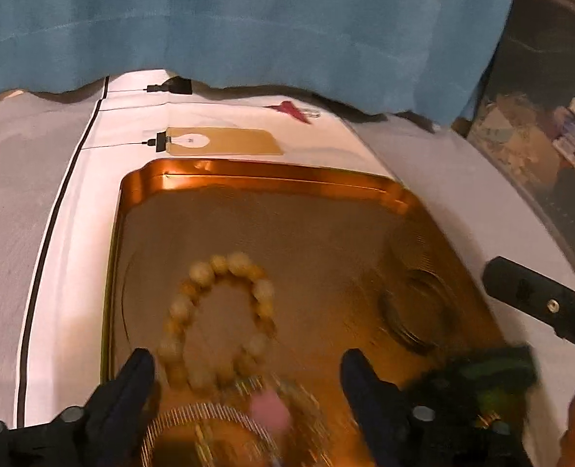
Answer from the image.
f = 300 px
**Do you have the pink stone in sight? Reply YES or NO.**
YES.

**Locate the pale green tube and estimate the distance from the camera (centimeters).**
No pale green tube in this image.

**What's the range from the camera to the spot at pixel [373, 130], in centimeters?**
41.5

